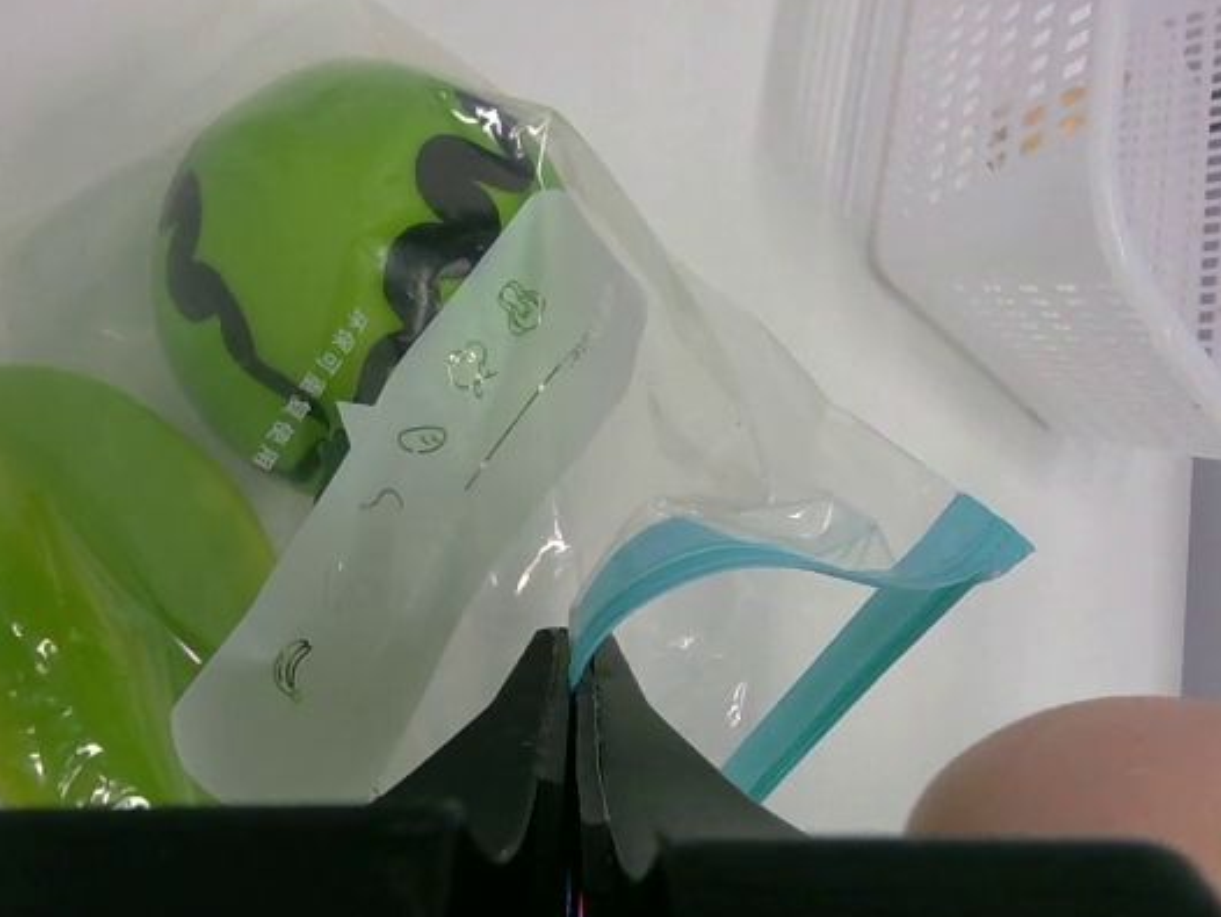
**The green ball width?**
7 centimetres

**How far does the green ball lie from the point of view of this shot?**
14 centimetres

